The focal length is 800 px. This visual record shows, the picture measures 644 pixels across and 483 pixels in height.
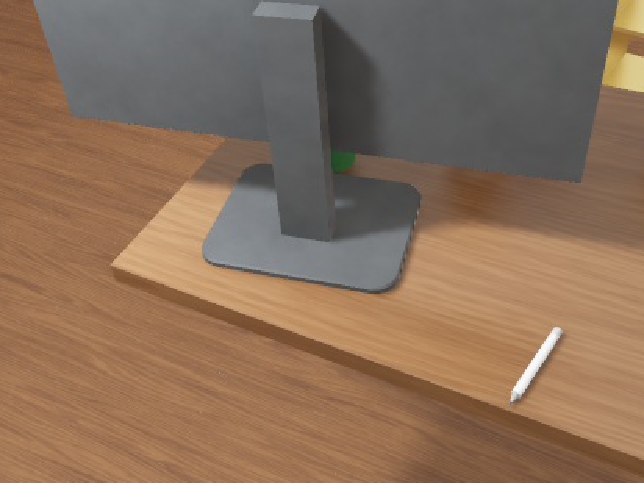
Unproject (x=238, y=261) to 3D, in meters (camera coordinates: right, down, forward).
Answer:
(-0.089, 0.021, 0.853)

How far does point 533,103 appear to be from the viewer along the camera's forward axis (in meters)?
0.703

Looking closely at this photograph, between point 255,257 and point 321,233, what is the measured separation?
0.075 m

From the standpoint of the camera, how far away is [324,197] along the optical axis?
82.0cm

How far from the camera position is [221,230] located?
0.889 meters

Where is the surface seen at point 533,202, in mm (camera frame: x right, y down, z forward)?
(240, -45, 904)

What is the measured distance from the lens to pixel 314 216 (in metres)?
0.843

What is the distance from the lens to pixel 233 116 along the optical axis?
2.664ft

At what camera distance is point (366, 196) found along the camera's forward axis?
91.4cm

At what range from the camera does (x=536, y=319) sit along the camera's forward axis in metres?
0.787

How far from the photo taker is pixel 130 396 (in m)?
1.885

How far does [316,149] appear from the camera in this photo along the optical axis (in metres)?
0.776

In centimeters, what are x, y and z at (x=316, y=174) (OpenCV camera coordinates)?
(-0.6, -6.8, 80.0)
